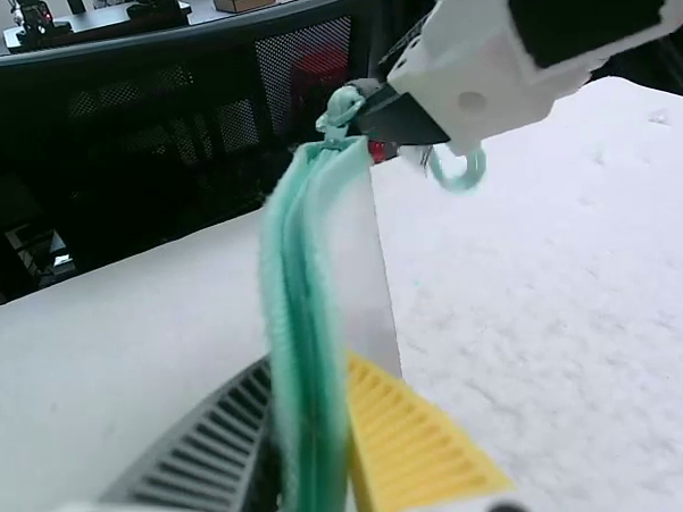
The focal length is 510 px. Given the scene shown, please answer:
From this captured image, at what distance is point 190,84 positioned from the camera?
21.25 inches

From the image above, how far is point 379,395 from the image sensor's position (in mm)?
122

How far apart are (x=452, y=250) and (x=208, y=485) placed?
1.253 feet

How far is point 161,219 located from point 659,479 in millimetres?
587

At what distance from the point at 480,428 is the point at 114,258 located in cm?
55.0

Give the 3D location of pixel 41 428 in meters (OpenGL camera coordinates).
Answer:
(-0.207, -0.119, -0.356)

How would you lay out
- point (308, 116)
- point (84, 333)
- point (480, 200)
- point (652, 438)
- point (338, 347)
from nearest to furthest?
point (338, 347), point (652, 438), point (84, 333), point (480, 200), point (308, 116)

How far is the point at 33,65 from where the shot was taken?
447mm

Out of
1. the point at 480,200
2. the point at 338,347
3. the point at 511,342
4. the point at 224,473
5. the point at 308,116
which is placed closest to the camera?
the point at 224,473

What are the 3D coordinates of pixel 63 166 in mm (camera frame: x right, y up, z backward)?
(-303, 98, -561)

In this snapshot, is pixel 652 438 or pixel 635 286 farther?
pixel 635 286

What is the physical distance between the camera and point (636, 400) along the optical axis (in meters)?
0.310

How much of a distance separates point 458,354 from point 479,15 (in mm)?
249

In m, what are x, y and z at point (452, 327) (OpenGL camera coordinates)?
(0.082, -0.053, -0.377)

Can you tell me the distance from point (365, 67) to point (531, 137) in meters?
0.217

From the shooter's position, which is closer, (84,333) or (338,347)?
(338,347)

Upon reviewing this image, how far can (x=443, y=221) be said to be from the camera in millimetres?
487

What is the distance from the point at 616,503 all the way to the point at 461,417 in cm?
8.9

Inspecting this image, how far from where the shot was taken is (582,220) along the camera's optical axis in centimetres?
46.0

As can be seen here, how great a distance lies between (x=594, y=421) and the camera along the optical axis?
30.2cm

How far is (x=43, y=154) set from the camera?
1.775 feet

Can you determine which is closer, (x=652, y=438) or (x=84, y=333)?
(x=652, y=438)

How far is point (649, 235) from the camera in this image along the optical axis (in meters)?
0.431
